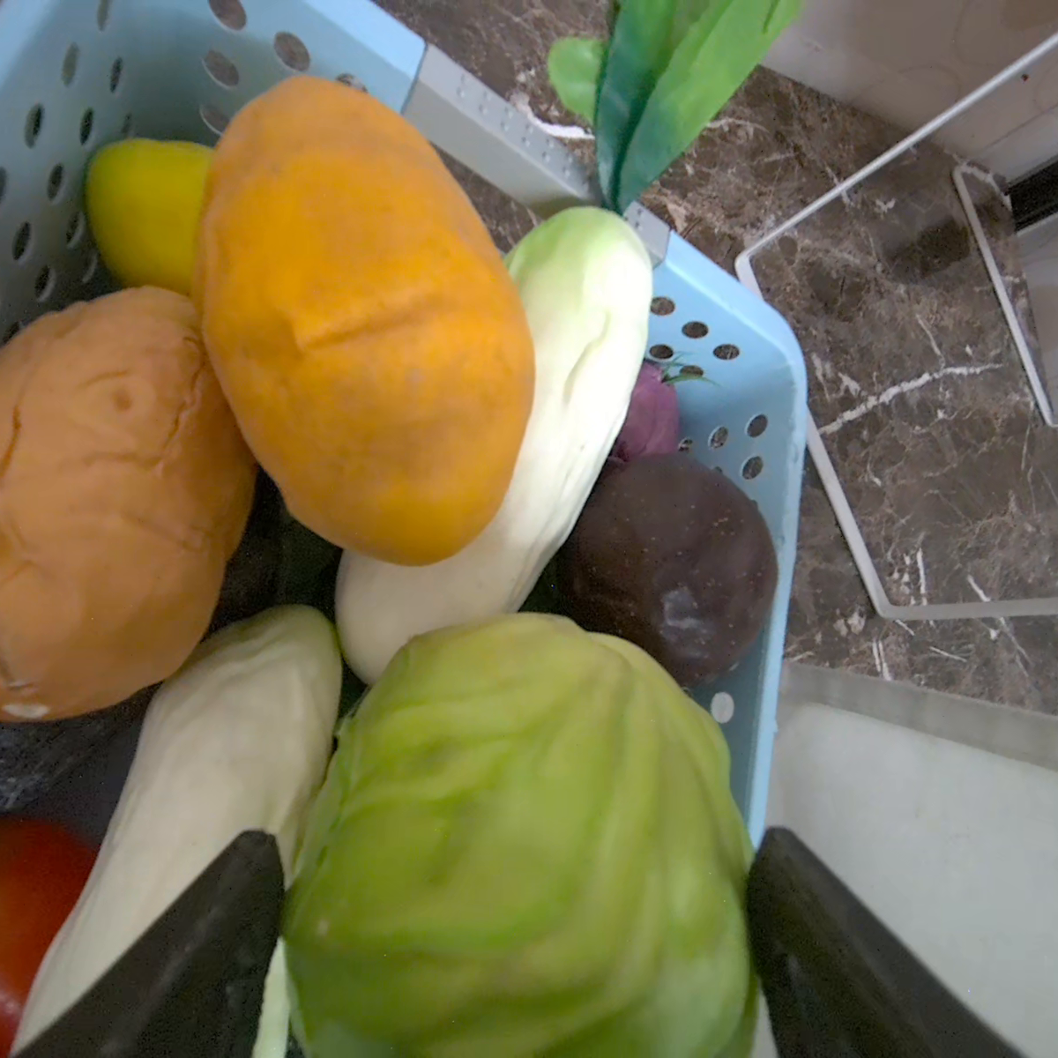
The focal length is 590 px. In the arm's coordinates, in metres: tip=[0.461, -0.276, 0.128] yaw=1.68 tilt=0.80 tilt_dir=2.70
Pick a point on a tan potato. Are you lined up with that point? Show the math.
Tan potato: pixel (56, 494)
Spot straight below the gripper: (505, 872)
Error right in the image ≈ -0.068 m
Error up in the image ≈ 0.056 m
Image right, in the arm's axes = (cos(yaw), sin(yaw)) = (cos(1.68), sin(1.68)) = (-0.109, 0.994)
Image up, in the arm's axes = (-sin(yaw), cos(yaw)) = (-0.994, -0.109)
Move = error right × image right + error up × image up = -0.068 × (-0.109, 0.994) + 0.056 × (-0.994, -0.109) = (-0.048, -0.074) m
Target = tip + move = (0.461, -0.276) + (-0.048, -0.074) = (0.413, -0.350) m
Length of the move = √((-0.048)² + (-0.074)²) = 0.088 m
Lined up (within 0.02 m)? 0.088 ≥ 0.02, so no
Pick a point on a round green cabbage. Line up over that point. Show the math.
Round green cabbage: pixel (513, 780)
Spot straight below the gripper: (505, 872)
Error right in the image ≈ -0.007 m
Error up in the image ≈ 0.016 m
Image right, in the arm's axes = (cos(yaw), sin(yaw)) = (cos(1.68), sin(1.68)) = (-0.109, 0.994)
Image up, in the arm's axes = (-sin(yaw), cos(yaw)) = (-0.994, -0.109)
Move = error right × image right + error up × image up = -0.007 × (-0.109, 0.994) + 0.016 × (-0.994, -0.109) = (-0.015, -0.009) m
Target = tip + move = (0.461, -0.276) + (-0.015, -0.009) = (0.446, -0.285) m
Length of the move = √((-0.015)² + (-0.009)²) = 0.017 m
Lined up before the move (within 0.02 m)? 0.017 < 0.02, so yes
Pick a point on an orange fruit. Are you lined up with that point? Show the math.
Orange fruit: pixel (358, 311)
Spot straight below the gripper: (505, 872)
Error right in the image ≈ -0.030 m
Error up in the image ≈ 0.079 m
Image right, in the arm's axes = (cos(yaw), sin(yaw)) = (cos(1.68), sin(1.68)) = (-0.109, 0.994)
Image up, in the arm's axes = (-sin(yaw), cos(yaw)) = (-0.994, -0.109)
Move = error right × image right + error up × image up = -0.030 × (-0.109, 0.994) + 0.079 × (-0.994, -0.109) = (-0.075, -0.038) m
Target = tip + move = (0.461, -0.276) + (-0.075, -0.038) = (0.386, -0.314) m
Length of the move = √((-0.075)² + (-0.038)²) = 0.084 m
Lined up (within 0.02 m)? 0.084 ≥ 0.02, so no
